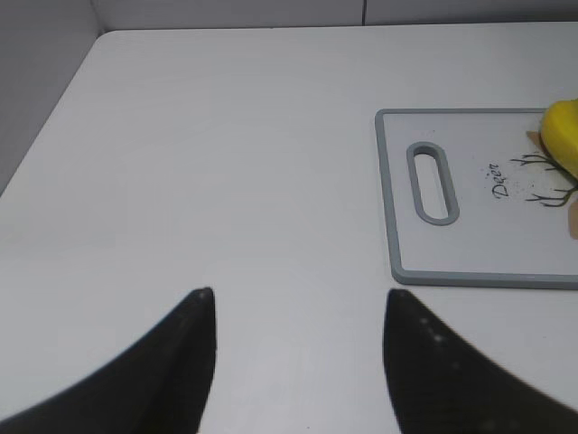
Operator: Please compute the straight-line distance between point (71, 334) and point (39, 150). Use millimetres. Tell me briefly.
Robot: I get 250 mm.
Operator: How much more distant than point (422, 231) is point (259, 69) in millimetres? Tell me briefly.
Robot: I'd say 190 mm.
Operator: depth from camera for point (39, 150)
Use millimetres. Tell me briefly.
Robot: Approximately 517 mm.
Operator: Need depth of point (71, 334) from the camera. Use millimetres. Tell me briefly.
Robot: 368 mm or so.
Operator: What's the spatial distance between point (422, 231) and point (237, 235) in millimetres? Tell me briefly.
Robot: My estimate is 174 mm.
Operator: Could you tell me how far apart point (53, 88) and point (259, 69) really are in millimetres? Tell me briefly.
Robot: Estimated: 263 mm.
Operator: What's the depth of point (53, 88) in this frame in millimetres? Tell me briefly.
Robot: Around 566 mm.
